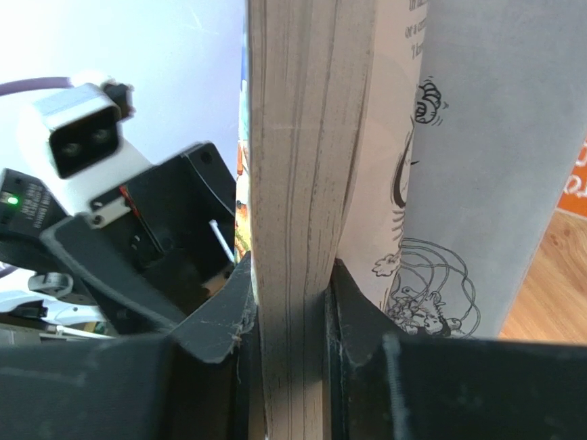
Now determine: the spot at pixel 406,137 or the spot at pixel 223,330, which is farther from the camera?
(1) the spot at pixel 406,137
(2) the spot at pixel 223,330
Answer: 1
Now determine: the spot at pixel 164,284 or the spot at pixel 348,74, which is farther from the camera?
(1) the spot at pixel 164,284
(2) the spot at pixel 348,74
Answer: 1
Now determine: the spot at pixel 376,110 or the spot at pixel 272,30, which is farther from the camera?
(1) the spot at pixel 272,30
(2) the spot at pixel 376,110
Answer: 2
Could you work out the distance between the spot at pixel 223,330 and the spot at pixel 272,30?
(1) 5.4 centimetres
(2) 9.5 centimetres
(3) 3.1 centimetres
(4) 1.8 centimetres
Answer: 1
depth from camera for the spot at pixel 12,397
(1) 3.2 centimetres
(2) 6.6 centimetres
Answer: 1
Estimate the true distance between the spot at pixel 348,74 and the spot at pixel 406,137.
(1) 4.0 centimetres
(2) 18.0 centimetres
(3) 10.9 centimetres
(4) 6.6 centimetres
Answer: 1
